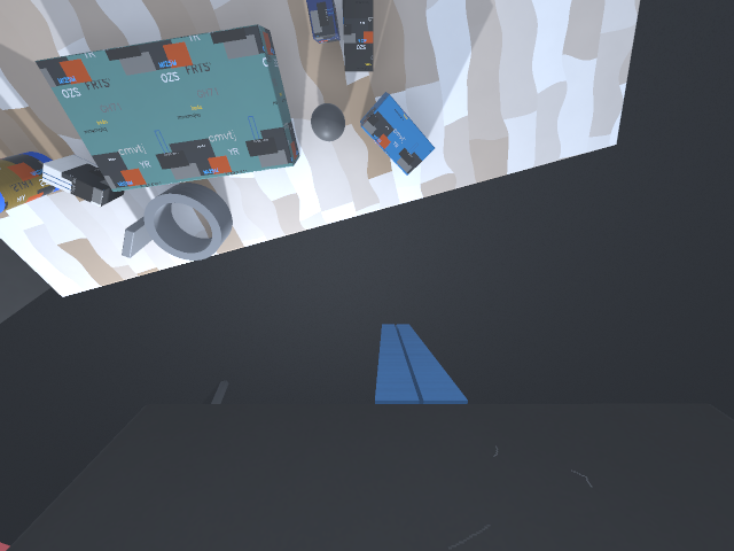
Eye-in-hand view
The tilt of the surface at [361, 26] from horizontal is 0°.
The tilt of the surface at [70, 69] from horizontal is 0°.
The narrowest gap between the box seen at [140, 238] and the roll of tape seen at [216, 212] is 0.6 cm.
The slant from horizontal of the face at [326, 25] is 0°.
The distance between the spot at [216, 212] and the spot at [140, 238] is 11.8 cm.
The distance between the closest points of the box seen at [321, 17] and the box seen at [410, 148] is 7.4 cm.
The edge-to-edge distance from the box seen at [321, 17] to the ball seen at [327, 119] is 5.9 cm.
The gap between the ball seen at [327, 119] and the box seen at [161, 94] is 2.7 cm.
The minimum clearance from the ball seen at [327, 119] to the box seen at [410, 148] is 1.9 cm.
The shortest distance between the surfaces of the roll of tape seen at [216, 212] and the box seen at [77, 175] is 4.9 cm.
